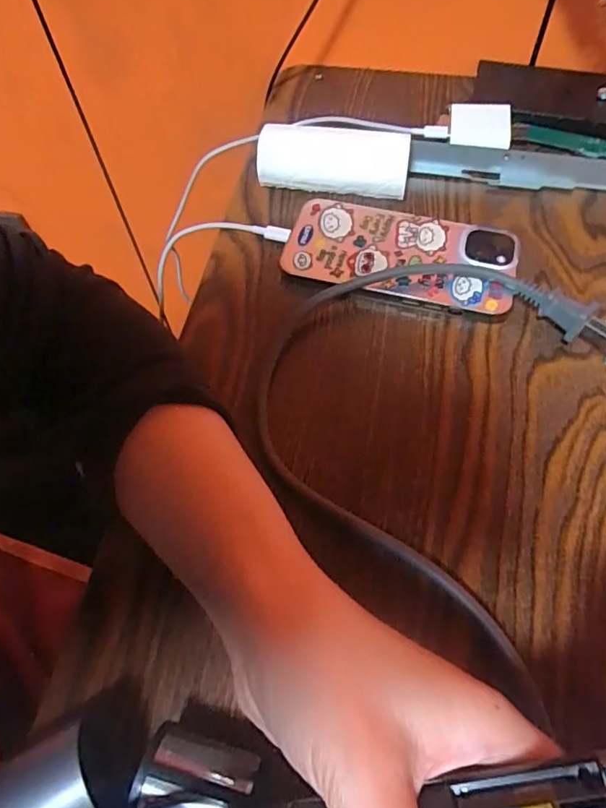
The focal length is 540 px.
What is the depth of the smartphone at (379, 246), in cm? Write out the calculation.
Edges: (288, 235), (513, 275)
Physical size across the view ~ 14.9 cm
Size in pixels = sqrt((513 - 288)**2 + (275 - 235)**2) = 229 px
Distance from the camera = focal length * physical size / size in pixels = 540 * 14.9 / 229 = 35.1 cm
